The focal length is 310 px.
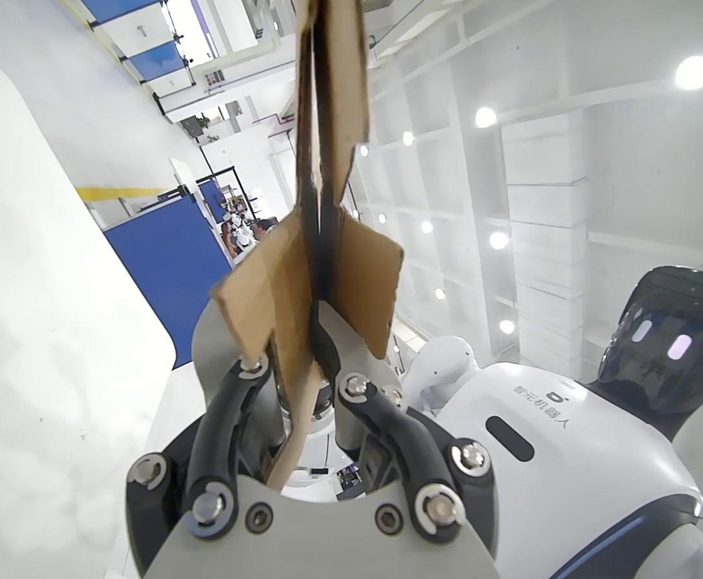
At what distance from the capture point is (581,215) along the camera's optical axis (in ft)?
12.315

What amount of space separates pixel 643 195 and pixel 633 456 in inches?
153.35

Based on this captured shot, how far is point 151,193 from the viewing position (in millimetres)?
3378

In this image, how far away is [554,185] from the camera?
3.785m

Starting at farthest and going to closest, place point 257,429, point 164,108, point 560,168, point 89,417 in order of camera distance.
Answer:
point 164,108 > point 560,168 > point 89,417 > point 257,429

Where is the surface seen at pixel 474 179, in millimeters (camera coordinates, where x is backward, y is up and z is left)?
(-4691, 1619, -1800)

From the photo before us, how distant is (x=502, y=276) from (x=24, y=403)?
5733 millimetres

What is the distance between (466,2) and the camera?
388.9 cm

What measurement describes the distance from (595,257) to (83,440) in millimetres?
4820

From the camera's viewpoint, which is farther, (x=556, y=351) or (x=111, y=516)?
(x=556, y=351)

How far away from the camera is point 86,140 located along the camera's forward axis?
7.625 feet

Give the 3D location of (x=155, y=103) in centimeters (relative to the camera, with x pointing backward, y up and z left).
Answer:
(-560.1, 362.9, 378.4)

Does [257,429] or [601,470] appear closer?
[257,429]

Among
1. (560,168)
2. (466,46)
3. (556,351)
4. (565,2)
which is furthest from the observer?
(556,351)

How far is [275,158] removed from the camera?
6.477 metres

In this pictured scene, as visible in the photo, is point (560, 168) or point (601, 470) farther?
point (560, 168)

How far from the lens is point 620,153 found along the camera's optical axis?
3.119 meters

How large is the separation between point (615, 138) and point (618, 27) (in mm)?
970

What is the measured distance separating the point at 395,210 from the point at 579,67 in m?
4.065

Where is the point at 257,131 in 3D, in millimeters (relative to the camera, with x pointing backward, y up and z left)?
(-6346, 3325, 1956)

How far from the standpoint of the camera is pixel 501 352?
5.732 m

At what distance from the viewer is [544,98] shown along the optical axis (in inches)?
136.02

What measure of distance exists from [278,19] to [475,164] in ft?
16.031
